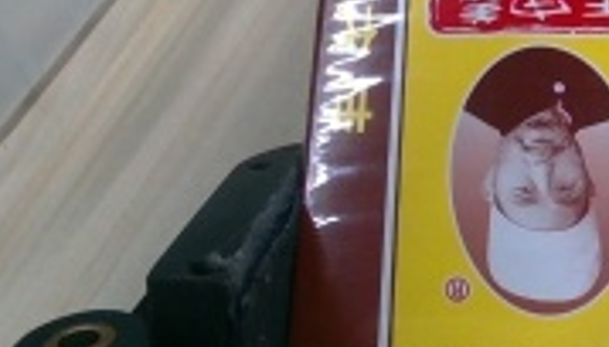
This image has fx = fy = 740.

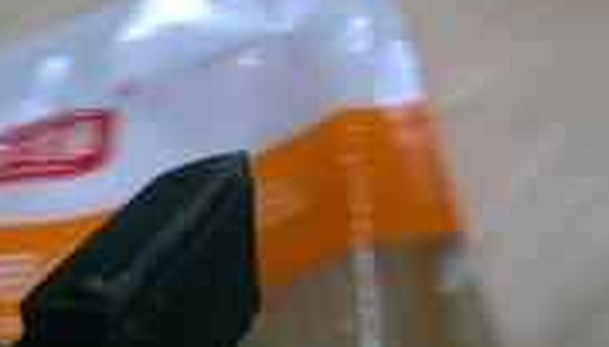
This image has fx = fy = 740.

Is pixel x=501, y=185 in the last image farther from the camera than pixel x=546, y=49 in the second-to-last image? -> yes
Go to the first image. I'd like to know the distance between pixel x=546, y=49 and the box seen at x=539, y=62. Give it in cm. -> approximately 0.2 cm
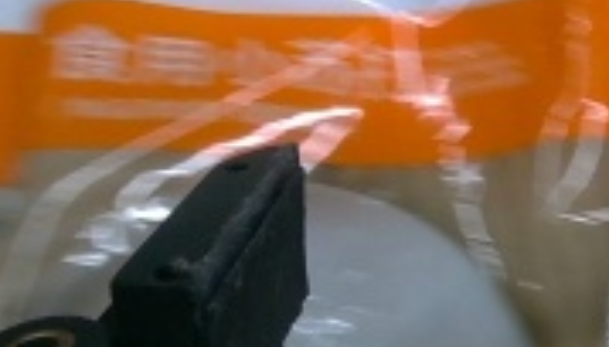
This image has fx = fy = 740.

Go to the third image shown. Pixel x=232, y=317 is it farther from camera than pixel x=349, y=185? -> no
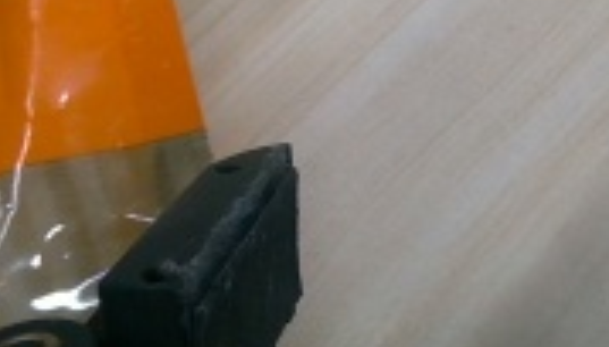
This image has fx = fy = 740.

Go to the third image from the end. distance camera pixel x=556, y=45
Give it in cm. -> approximately 20.8 cm
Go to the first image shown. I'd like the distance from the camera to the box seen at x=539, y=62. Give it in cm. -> approximately 8.8 cm
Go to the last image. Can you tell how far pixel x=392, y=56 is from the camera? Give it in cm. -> approximately 16.4 cm
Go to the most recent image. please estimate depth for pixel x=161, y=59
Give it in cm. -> approximately 12.5 cm
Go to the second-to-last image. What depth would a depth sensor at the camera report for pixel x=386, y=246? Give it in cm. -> approximately 14.9 cm
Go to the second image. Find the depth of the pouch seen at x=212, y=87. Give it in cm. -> approximately 21.0 cm
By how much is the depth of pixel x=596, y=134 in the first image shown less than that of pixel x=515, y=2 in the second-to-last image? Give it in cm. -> 7.3 cm
